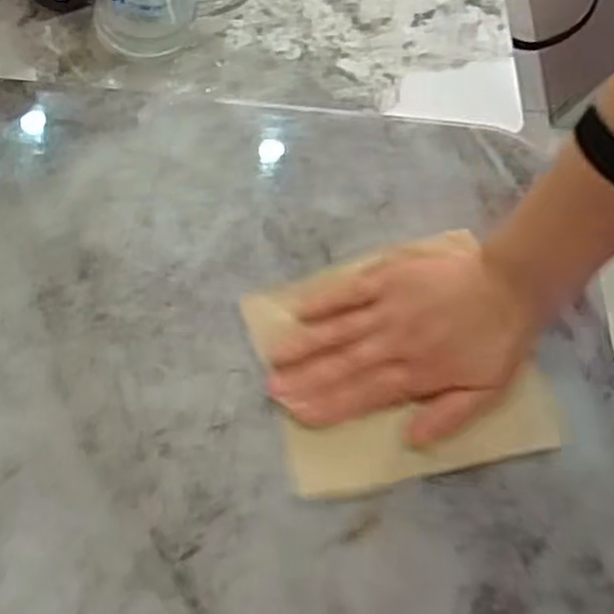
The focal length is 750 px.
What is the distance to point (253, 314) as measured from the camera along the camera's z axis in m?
0.536

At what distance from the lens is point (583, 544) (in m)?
0.559

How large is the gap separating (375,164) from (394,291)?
11.0 centimetres

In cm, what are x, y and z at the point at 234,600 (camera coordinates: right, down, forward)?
(-4.9, 17.1, 49.3)

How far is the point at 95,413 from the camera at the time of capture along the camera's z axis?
0.492 metres

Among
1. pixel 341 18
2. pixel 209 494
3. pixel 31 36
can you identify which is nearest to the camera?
pixel 209 494

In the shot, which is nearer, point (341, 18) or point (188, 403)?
point (188, 403)

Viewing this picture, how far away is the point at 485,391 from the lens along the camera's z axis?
0.535 metres

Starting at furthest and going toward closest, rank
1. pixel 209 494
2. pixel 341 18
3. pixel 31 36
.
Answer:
pixel 341 18, pixel 31 36, pixel 209 494

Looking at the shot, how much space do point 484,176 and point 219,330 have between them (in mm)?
245

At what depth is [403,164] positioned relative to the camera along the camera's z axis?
23.53 inches

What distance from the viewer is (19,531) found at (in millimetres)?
465

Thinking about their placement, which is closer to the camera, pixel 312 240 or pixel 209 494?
pixel 209 494

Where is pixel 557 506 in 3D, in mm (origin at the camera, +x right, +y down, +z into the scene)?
(153, 120, 563)

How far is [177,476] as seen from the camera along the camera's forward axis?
0.500 meters

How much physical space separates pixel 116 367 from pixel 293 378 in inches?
4.63

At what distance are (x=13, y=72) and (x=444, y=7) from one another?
383mm

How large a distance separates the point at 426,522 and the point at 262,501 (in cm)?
10.5

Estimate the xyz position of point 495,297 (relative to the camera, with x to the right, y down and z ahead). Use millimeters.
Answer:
(116, -11, 526)

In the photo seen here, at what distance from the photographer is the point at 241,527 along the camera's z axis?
1.654ft

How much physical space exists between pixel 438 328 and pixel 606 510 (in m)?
0.156

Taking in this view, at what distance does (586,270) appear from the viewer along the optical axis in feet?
1.700

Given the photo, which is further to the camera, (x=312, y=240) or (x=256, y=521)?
(x=312, y=240)
